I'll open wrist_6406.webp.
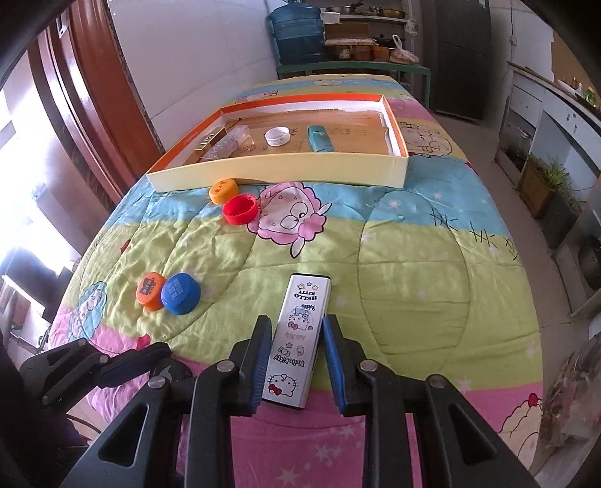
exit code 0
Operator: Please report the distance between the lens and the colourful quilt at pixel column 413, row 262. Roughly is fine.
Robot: Somewhere near 14 centimetres.
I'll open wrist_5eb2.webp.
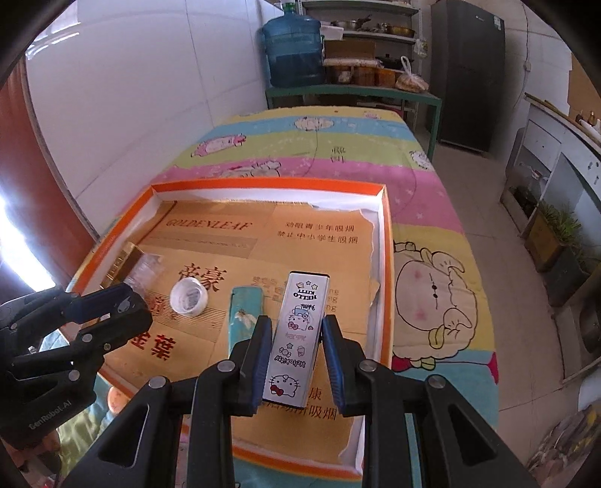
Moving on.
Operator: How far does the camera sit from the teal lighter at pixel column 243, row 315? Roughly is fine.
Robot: The depth is 15 centimetres.
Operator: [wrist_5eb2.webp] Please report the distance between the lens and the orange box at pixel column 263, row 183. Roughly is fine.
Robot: Close to 23 centimetres.
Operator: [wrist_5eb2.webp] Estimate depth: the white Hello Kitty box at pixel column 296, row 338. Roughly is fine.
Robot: It's about 12 centimetres away.
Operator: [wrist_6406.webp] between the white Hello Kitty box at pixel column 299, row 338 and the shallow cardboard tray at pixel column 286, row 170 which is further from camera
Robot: The shallow cardboard tray sits farther back.
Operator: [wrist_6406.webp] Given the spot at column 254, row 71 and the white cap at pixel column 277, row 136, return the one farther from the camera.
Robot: Farther: the spot at column 254, row 71
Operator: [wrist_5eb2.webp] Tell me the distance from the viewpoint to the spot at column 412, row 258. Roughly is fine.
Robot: Maybe 18 centimetres.
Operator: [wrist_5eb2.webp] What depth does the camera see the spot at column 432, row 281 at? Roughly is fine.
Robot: Roughly 17 centimetres.
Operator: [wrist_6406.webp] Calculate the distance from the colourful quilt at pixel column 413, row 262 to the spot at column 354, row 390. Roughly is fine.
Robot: They're about 10 centimetres apart.
